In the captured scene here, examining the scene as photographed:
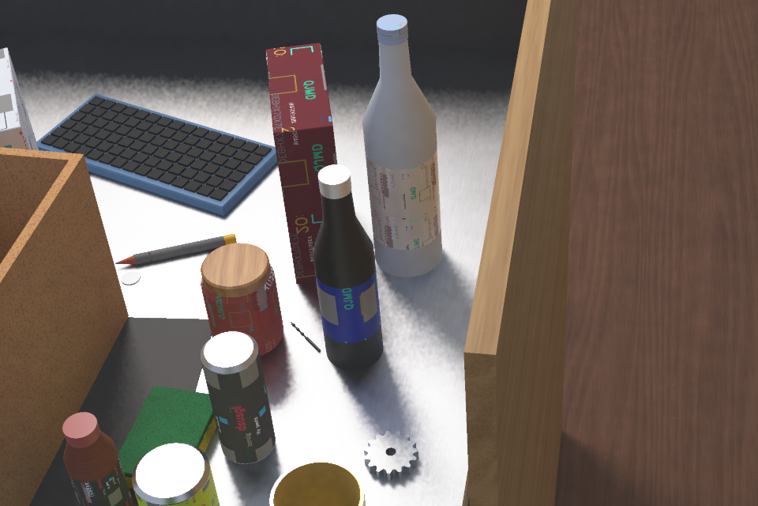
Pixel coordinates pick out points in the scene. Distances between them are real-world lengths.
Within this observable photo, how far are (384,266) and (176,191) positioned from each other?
29.1 cm

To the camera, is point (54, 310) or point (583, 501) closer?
point (54, 310)

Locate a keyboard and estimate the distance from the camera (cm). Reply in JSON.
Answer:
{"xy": [162, 152], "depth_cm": 157.8}

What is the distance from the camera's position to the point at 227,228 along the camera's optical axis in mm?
1484

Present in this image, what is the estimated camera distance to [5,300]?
1.112m

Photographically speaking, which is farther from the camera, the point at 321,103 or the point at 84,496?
the point at 321,103

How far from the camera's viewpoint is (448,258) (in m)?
1.417

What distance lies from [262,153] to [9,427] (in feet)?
1.772

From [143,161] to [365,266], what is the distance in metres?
0.468

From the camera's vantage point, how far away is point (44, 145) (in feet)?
5.294

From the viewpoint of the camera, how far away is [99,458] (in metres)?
1.109

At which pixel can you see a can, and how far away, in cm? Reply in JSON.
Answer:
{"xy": [238, 397], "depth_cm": 114.8}

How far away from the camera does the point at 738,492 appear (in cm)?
212.5

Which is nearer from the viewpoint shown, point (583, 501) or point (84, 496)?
point (84, 496)

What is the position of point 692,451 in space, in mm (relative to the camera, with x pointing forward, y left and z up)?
(2196, -544, -345)

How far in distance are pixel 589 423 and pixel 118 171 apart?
1069mm

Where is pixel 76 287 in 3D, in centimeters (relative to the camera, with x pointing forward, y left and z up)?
(124.7, 29.9, -3.4)

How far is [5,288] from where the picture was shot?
3.641 ft

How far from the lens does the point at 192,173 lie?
5.057 ft
